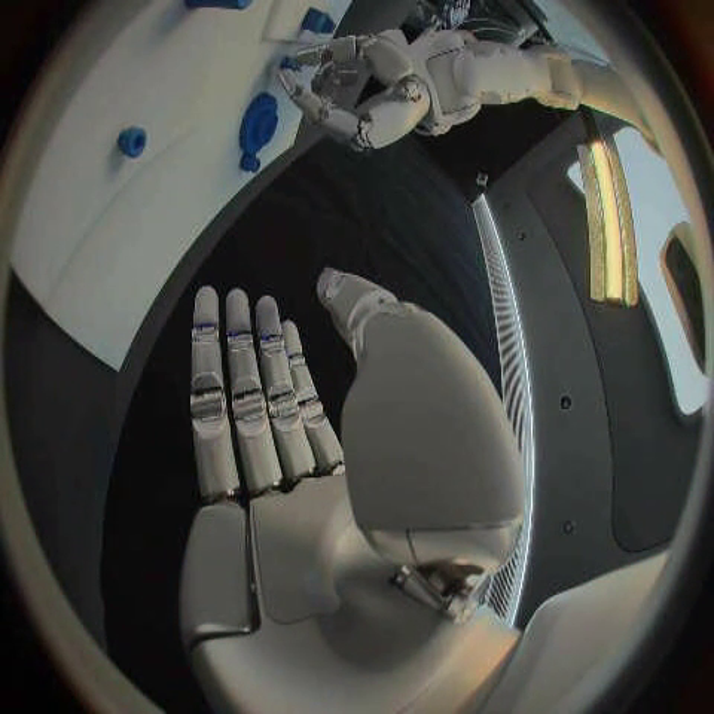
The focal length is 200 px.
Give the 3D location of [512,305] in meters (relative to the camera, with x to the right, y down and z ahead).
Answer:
(1.579, -0.404, 1.567)

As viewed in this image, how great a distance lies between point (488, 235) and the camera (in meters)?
1.974

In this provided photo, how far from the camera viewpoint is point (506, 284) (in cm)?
166.5

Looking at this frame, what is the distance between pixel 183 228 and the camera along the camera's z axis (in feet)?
0.456

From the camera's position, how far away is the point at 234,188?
0.193 m

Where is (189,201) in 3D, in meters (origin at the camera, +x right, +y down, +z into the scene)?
(-0.153, -0.117, 0.129)

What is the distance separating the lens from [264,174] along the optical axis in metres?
0.284

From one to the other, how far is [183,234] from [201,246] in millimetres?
80

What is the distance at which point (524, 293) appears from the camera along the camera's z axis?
1.451m

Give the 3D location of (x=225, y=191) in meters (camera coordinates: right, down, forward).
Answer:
(-0.151, -0.158, 0.178)

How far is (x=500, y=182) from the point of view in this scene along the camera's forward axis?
181.1 cm

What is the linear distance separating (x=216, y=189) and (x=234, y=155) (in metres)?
0.037

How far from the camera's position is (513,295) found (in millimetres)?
1563

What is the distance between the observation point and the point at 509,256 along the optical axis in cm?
165.5
